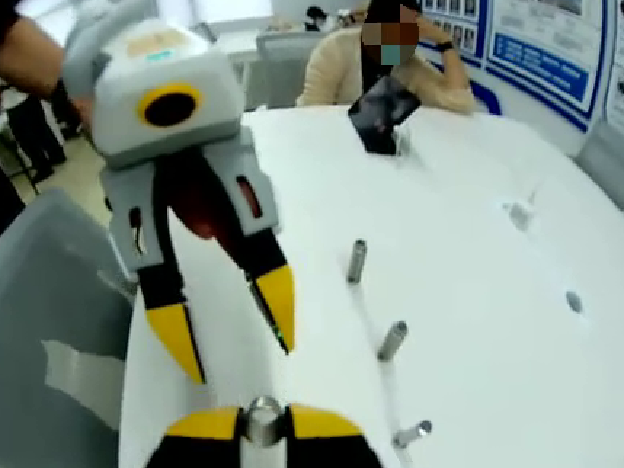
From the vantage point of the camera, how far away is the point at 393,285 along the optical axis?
33.9 centimetres

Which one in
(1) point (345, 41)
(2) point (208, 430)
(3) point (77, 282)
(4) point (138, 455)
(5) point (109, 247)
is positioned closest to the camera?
(2) point (208, 430)

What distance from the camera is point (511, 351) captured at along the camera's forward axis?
0.900 ft

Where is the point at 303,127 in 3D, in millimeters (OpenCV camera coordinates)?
(-14, -240, 659)

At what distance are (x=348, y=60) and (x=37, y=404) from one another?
1.088m

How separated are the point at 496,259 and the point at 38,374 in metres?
0.579

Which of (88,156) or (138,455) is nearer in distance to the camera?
(138,455)

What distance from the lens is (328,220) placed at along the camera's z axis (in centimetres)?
41.8

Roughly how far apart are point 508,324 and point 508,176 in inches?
15.49

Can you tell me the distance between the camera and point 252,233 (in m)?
0.156

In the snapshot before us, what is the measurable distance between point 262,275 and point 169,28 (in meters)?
0.128

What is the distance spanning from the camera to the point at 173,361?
0.257 m

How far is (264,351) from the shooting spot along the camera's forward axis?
27.4 cm

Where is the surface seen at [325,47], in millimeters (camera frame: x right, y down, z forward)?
(65, -616, 875)

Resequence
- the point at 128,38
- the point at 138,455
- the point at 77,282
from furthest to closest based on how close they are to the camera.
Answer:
the point at 77,282 > the point at 138,455 > the point at 128,38

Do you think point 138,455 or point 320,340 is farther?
point 320,340

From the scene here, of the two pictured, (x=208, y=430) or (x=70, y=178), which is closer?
(x=208, y=430)

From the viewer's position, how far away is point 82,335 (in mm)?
265

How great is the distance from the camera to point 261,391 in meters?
0.243

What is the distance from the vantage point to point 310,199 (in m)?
0.452

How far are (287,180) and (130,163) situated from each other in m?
0.361

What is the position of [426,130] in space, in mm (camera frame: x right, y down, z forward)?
(288, -257, 688)

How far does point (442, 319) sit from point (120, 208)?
1.038 ft
